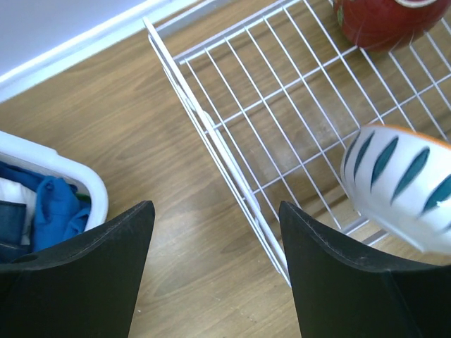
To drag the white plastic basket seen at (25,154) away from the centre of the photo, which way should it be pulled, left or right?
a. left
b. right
a

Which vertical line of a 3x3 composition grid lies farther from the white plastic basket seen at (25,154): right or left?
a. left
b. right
b

